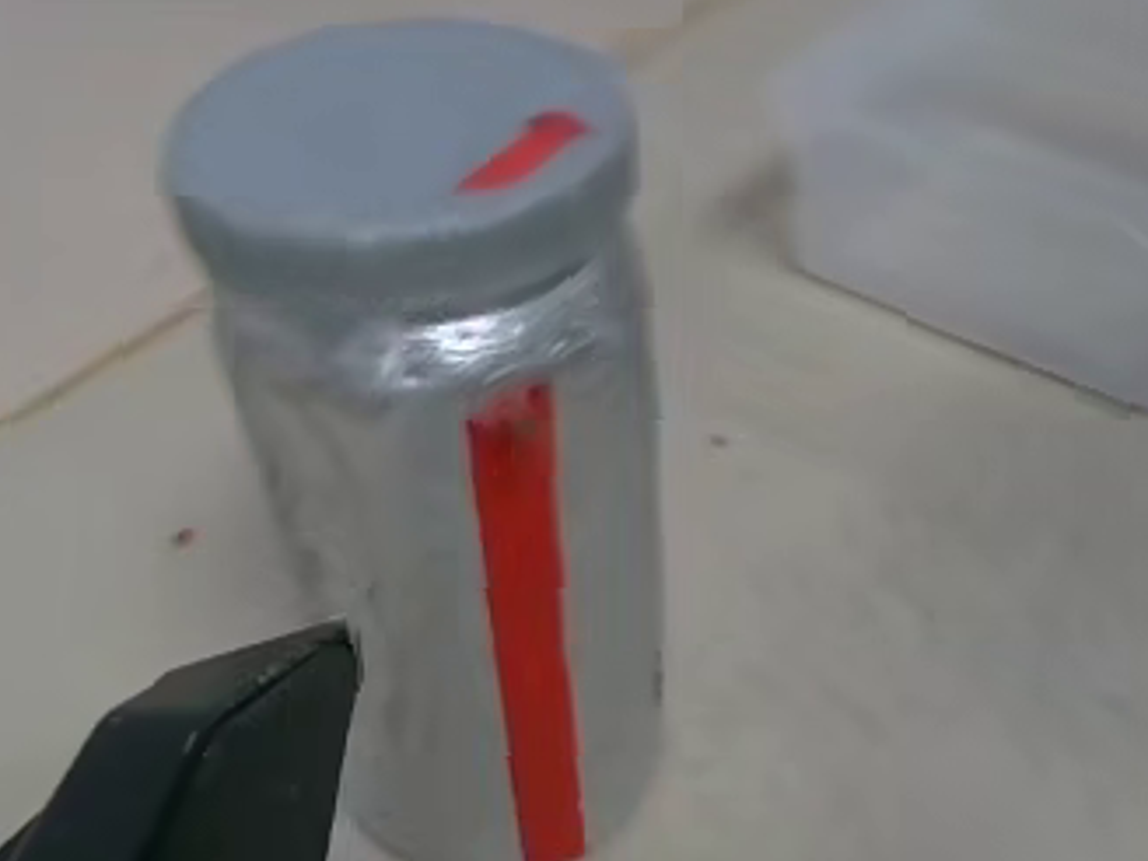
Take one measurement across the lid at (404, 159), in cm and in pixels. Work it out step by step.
Real span ≈ 5.0 cm
Opposite edges: (166, 159), (635, 159)
Apparent span = 635 - 166 = 469 px
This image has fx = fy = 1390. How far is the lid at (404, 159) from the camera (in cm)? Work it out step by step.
Distance from the camera = focal length * real span / apparent span = 1390 * 5.0 / 469 = 14.8 cm
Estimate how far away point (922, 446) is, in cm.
26.9
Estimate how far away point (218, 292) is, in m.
0.143
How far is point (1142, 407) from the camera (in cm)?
27.5
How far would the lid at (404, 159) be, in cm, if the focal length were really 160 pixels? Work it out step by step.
Distance from the camera = focal length * real span / apparent span = 160 * 5.0 / 469 = 1.7 cm
